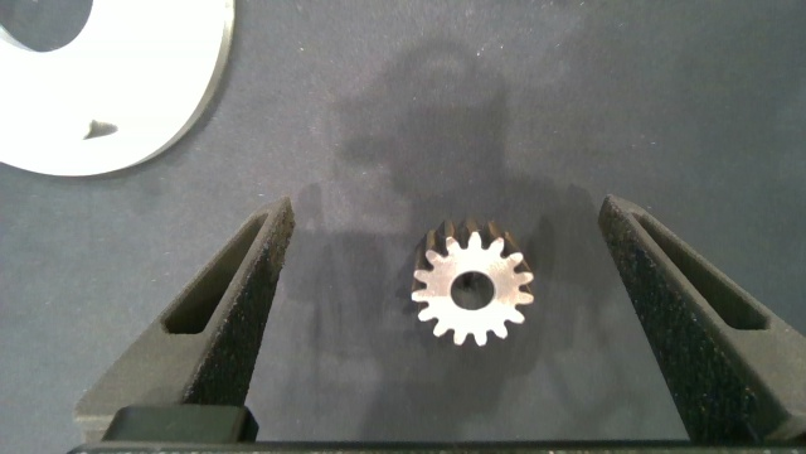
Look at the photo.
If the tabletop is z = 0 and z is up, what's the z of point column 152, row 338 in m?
0.092 m.
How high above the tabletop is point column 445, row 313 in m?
0.025 m.
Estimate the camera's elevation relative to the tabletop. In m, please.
0.155 m.
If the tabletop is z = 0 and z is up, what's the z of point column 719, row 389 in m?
0.088 m.
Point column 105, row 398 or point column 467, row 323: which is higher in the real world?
Point column 105, row 398.
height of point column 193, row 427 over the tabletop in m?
0.108 m.
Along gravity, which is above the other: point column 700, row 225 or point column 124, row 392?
Point column 124, row 392.
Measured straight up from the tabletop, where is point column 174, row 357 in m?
0.095 m.
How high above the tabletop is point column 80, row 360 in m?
0.000 m.
